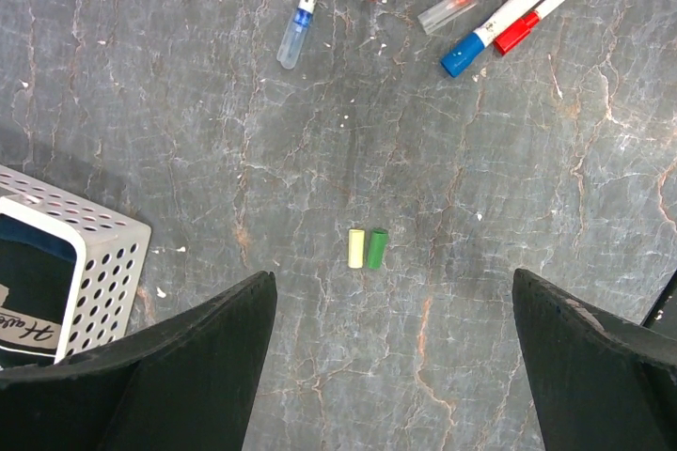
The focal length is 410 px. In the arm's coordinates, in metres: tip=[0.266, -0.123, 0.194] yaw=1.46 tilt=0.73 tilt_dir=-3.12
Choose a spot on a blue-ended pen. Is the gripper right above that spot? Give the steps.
Blue-ended pen: pixel (469, 47)
Spot straight below the gripper: (420, 212)
Error right in the image ≈ 0.036 m
Error up in the image ≈ 0.122 m
Image right, in the arm's axes = (cos(yaw), sin(yaw)) = (cos(1.46), sin(1.46)) = (0.111, 0.994)
Image up, in the arm's axes = (-sin(yaw), cos(yaw)) = (-0.994, 0.111)
Move = error right · image right + error up · image up = 0.036 · (0.111, 0.994) + 0.122 · (-0.994, 0.111) = (-0.117, 0.049) m
New position = tip + move = (0.266, -0.123) + (-0.117, 0.049) = (0.149, -0.074) m
Distance to move = √((-0.117)² + 0.049²) = 0.127 m
Lined up (within 0.02 m)? 0.127 ≥ 0.02, so no
